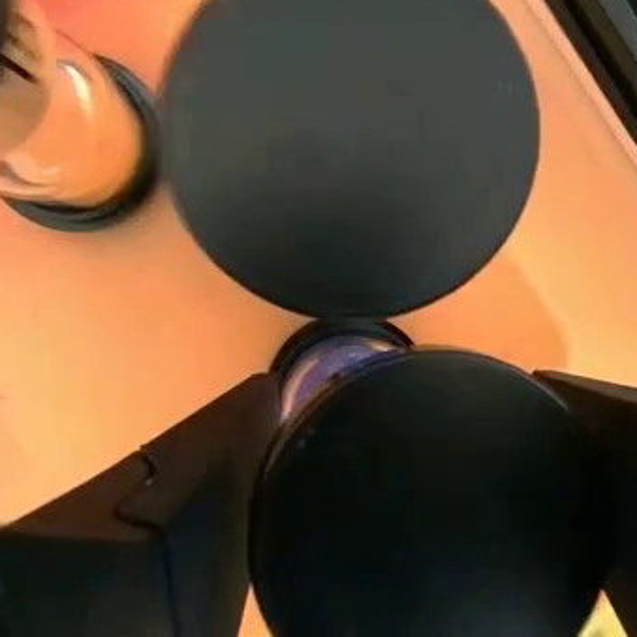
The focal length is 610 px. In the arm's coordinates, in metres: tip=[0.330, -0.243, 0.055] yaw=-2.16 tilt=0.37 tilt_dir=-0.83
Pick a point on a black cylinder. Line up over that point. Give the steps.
Black cylinder: at (425, 497)
Where the gripper would land: (412, 401)
Offset right in the image ≈ -0.004 m
Offset up in the image ≈ -0.008 m
Image right, in the arm's axes = (cos(yaw), sin(yaw)) = (cos(-2.16), sin(-2.16)) = (-0.556, -0.831)
Image up, in the arm's axes = (-sin(yaw), cos(yaw)) = (0.831, -0.556)
Move = offset right × image right + offset up × image up = -0.004 × (-0.556, -0.831) + (-0.008) × (0.831, -0.556) = (-0.004, 0.008) m
New position = tip + move = (0.330, -0.243) + (-0.004, 0.008) = (0.326, -0.235) m
Length of the move = √((-0.004)² + 0.008²) = 0.009 m
Already lined up (within 0.02 m)? 0.009 < 0.02, so yes
